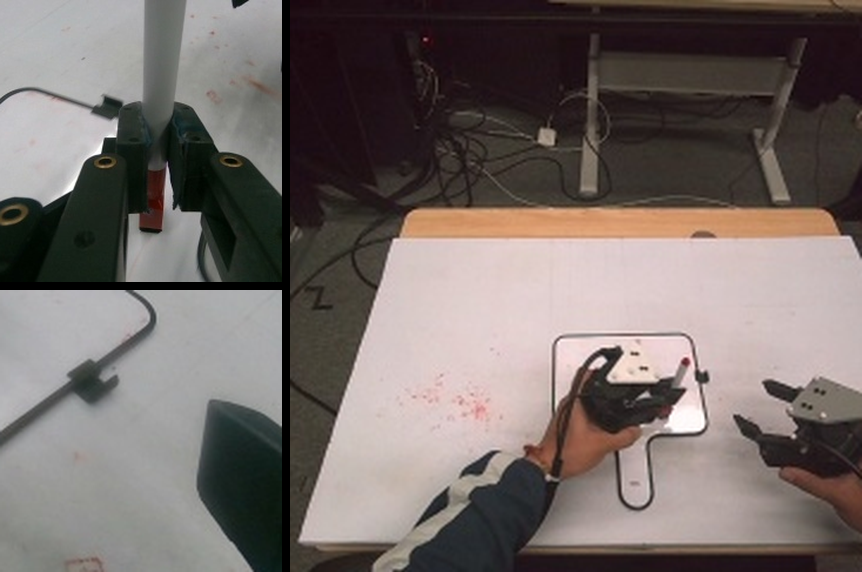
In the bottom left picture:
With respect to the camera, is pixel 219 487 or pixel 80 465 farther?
pixel 80 465

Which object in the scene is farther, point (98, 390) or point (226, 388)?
point (226, 388)

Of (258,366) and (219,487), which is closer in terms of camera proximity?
(219,487)

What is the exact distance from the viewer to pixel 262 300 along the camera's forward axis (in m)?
0.308

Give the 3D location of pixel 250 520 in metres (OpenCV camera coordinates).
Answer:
(0.021, 0.017, 0.092)

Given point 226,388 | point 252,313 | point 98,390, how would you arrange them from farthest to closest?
point 252,313, point 226,388, point 98,390

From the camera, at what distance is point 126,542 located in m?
0.169

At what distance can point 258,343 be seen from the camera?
277mm

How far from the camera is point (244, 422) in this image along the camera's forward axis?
0.094 meters

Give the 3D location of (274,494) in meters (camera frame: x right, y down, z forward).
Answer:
(0.023, 0.011, 0.085)

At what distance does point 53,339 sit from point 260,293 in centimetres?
16.3

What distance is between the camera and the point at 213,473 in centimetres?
10.3

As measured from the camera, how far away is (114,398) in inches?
8.26

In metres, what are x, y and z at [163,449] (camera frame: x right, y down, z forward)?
(0.009, 0.008, 0.203)

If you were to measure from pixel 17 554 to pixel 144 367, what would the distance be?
11.8 centimetres

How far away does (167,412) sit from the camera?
21.7cm

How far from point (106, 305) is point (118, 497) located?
11.7 centimetres

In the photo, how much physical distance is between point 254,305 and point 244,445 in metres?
0.230

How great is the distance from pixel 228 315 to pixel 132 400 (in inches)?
4.18

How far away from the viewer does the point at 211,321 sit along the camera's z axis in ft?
0.900

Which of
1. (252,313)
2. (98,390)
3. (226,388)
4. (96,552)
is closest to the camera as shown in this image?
(96,552)

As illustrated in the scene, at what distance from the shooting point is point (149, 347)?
240 mm

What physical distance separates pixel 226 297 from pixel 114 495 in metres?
0.173
